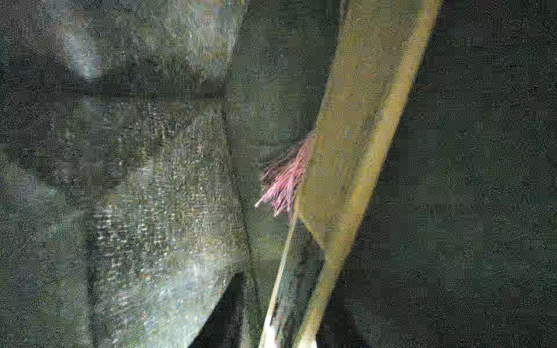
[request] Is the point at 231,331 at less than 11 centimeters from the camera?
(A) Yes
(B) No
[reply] (A)
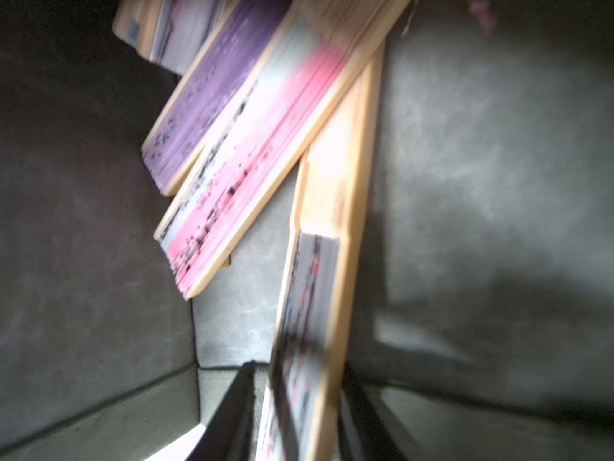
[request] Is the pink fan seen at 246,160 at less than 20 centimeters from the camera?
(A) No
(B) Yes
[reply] (B)
